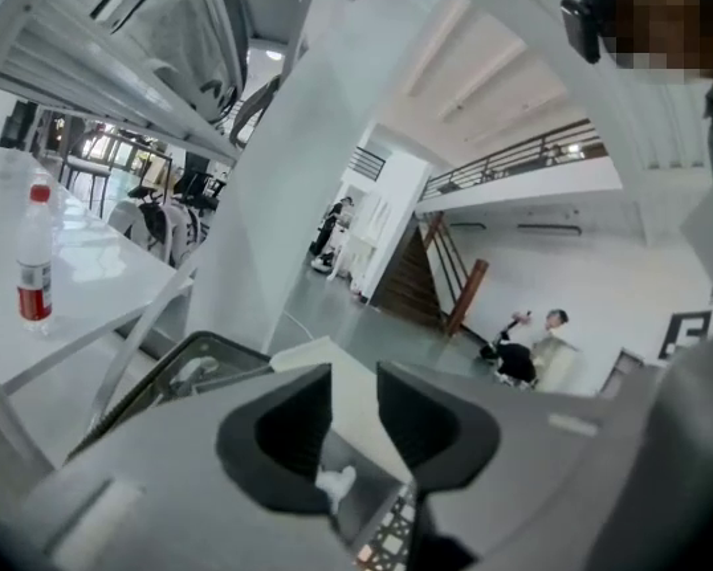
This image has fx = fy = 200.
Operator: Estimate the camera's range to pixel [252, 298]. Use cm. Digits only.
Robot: 42.8
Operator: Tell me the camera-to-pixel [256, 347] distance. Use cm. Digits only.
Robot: 45.9
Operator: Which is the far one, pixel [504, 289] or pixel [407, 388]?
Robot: pixel [504, 289]
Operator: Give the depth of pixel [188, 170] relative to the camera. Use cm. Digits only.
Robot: 143.5
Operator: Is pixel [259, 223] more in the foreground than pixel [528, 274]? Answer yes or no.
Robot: Yes
